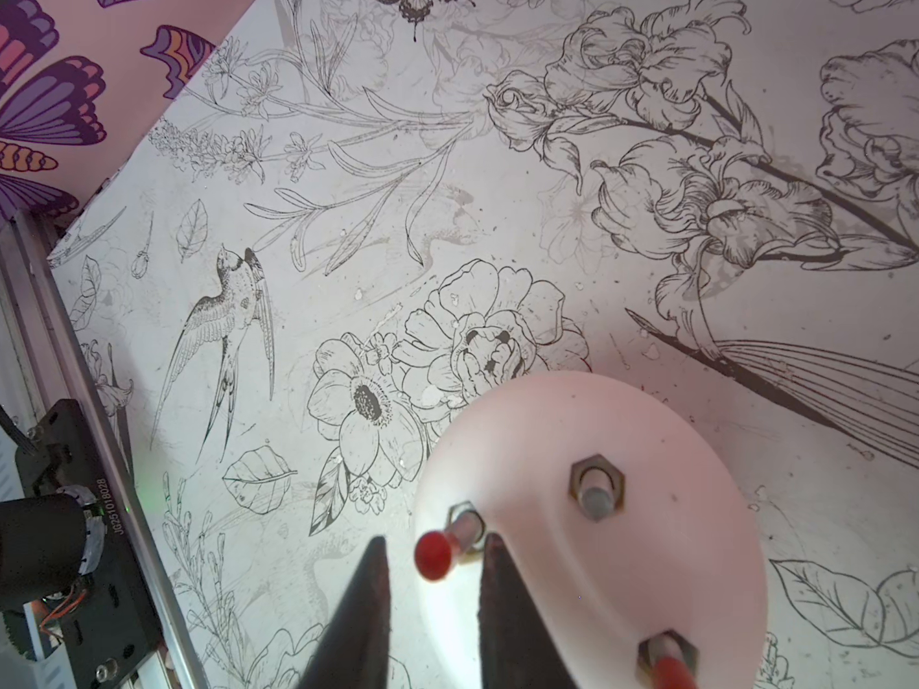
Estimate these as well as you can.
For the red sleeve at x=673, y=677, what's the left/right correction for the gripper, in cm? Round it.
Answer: Right: 5 cm
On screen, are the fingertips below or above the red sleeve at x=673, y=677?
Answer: Above
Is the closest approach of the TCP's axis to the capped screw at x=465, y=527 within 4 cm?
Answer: Yes
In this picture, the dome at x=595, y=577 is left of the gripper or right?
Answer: Right
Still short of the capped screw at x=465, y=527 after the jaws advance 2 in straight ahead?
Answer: No
